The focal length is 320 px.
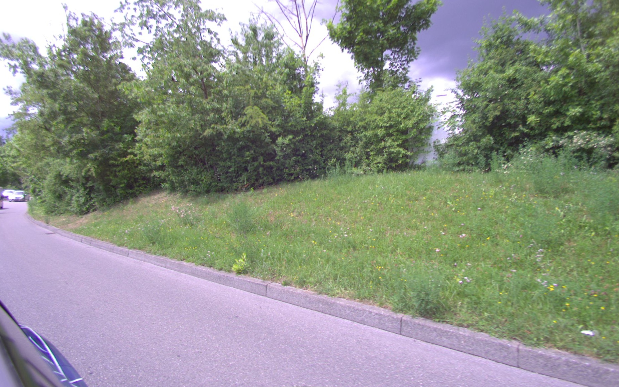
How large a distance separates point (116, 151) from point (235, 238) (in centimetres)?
1002

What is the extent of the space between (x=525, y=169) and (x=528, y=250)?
3.34 m

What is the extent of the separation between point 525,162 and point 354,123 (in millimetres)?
5275

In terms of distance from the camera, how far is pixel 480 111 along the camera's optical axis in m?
8.43

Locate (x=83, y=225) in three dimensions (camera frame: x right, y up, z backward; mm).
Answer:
(-9191, -1322, -13337)

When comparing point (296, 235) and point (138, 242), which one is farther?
point (138, 242)

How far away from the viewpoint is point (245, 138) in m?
10.1

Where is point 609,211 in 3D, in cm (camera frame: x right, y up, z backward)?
(441, -27, -466)

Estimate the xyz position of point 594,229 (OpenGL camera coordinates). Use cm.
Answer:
(391, -49, -434)

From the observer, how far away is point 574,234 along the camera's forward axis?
14.2 feet

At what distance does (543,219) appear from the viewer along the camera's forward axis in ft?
14.6

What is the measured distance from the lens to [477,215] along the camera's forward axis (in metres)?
5.64

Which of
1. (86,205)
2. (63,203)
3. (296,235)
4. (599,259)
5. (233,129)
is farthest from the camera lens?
(63,203)

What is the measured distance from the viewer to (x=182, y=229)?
8041mm

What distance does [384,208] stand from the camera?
6860 mm

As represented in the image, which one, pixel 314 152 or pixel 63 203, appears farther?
pixel 63 203

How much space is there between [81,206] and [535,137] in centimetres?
1835

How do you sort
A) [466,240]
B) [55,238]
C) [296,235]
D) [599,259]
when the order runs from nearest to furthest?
[599,259] < [466,240] < [296,235] < [55,238]

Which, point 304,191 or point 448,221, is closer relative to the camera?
point 448,221

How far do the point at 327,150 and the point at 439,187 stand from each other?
14.8 feet

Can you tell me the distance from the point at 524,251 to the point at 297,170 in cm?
735

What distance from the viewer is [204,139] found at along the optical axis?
10.7 metres

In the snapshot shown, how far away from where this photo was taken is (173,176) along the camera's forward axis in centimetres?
1267
